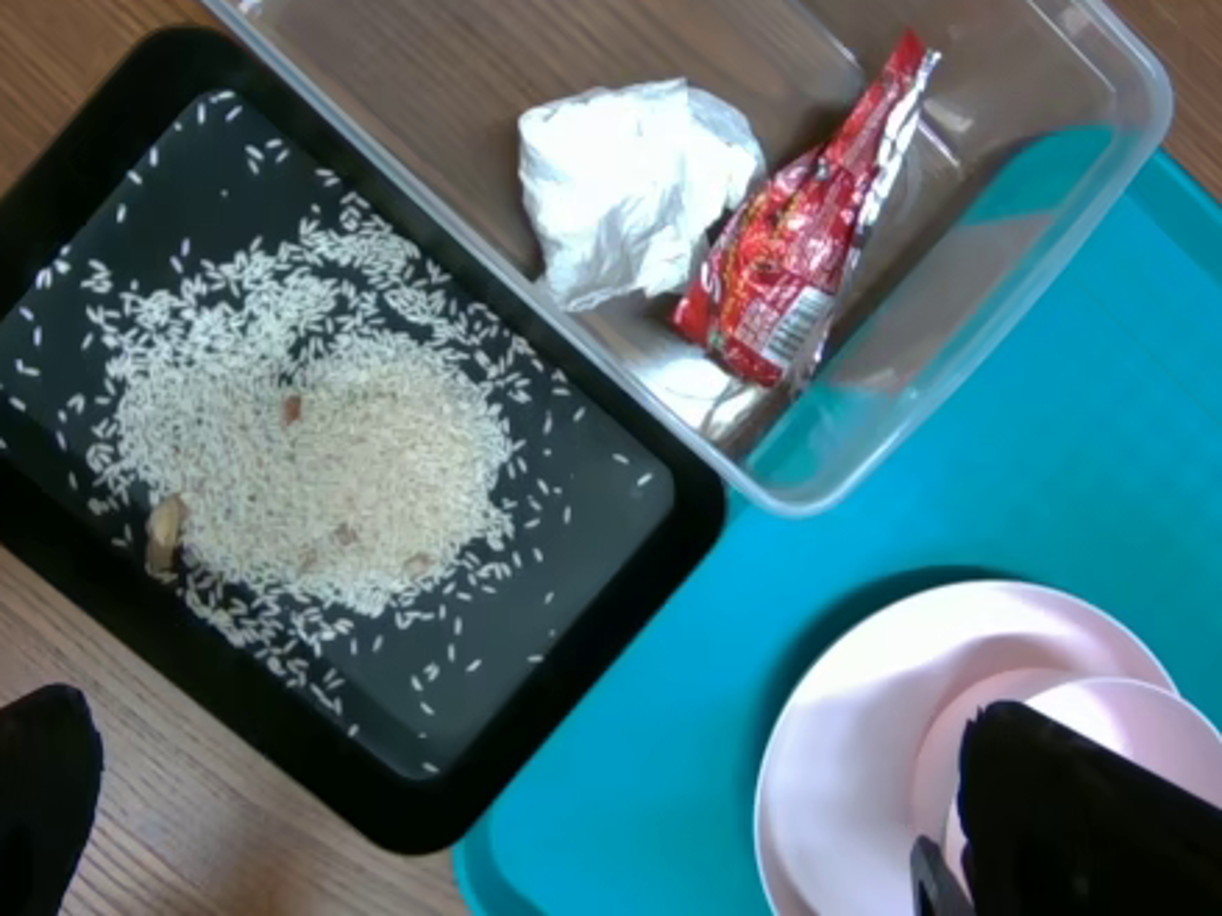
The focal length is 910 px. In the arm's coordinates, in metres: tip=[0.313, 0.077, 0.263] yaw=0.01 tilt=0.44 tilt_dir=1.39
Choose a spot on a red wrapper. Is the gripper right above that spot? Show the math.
Red wrapper: pixel (758, 304)
Going straight down, the gripper lands at: (472, 487)
Gap right in the picture: about 0.106 m
Gap up in the picture: about 0.071 m
Picture right, in the arm's axes = (cos(yaw), sin(yaw)) = (cos(0.01), sin(0.01)) = (1.000, 0.010)
Picture up, in the arm's axes = (-sin(yaw), cos(yaw)) = (-0.010, 1.000)
Move = gap right * picture right + gap up * picture up = 0.106 * (1.000, 0.010) + 0.071 * (-0.010, 1.000) = (0.105, 0.072) m
Goal = tip + move = (0.313, 0.077) + (0.105, 0.072) = (0.418, 0.149) m
Distance to move = sqrt(0.105^2 + 0.072^2) = 0.127 m
Lined up (within 0.02 m)? 0.127 >= 0.02, so no
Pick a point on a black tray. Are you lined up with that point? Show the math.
Black tray: pixel (410, 778)
Going straight down, the gripper lands at: (472, 487)
Gap right in the picture: about -0.023 m
Gap up in the picture: about -0.119 m
Picture right, in the arm's axes = (cos(yaw), sin(yaw)) = (cos(0.01), sin(0.01)) = (1.000, 0.010)
Picture up, in the arm's axes = (-sin(yaw), cos(yaw)) = (-0.010, 1.000)
Move = gap right * picture right + gap up * picture up = -0.023 * (1.000, 0.010) + (-0.119) * (-0.010, 1.000) = (-0.022, -0.119) m
Goal = tip + move = (0.313, 0.077) + (-0.022, -0.119) = (0.291, -0.042) m
Distance to move = sqrt((-0.022)^2 + (-0.119)^2) = 0.121 m
Lined up (within 0.02 m)? 0.121 >= 0.02, so no
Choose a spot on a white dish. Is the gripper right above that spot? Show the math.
White dish: pixel (967, 633)
Going straight down, the gripper lands at: (472, 487)
Gap right in the picture: about 0.204 m
Gap up in the picture: about -0.060 m
Picture right, in the arm's axes = (cos(yaw), sin(yaw)) = (cos(0.01), sin(0.01)) = (1.000, 0.010)
Picture up, in the arm's axes = (-sin(yaw), cos(yaw)) = (-0.010, 1.000)
Move = gap right * picture right + gap up * picture up = 0.204 * (1.000, 0.010) + (-0.060) * (-0.010, 1.000) = (0.205, -0.058) m
Goal = tip + move = (0.313, 0.077) + (0.205, -0.058) = (0.518, 0.019) m
Distance to move = sqrt(0.205^2 + (-0.058)^2) = 0.213 m
Lined up (within 0.02 m)? 0.213 >= 0.02, so no
